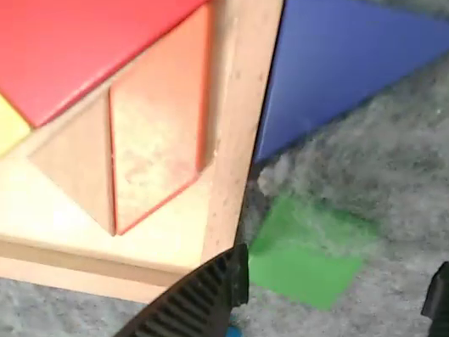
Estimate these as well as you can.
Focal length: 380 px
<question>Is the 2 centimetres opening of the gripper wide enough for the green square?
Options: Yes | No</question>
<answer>No</answer>
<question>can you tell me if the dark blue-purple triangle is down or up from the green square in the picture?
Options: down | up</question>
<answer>up</answer>
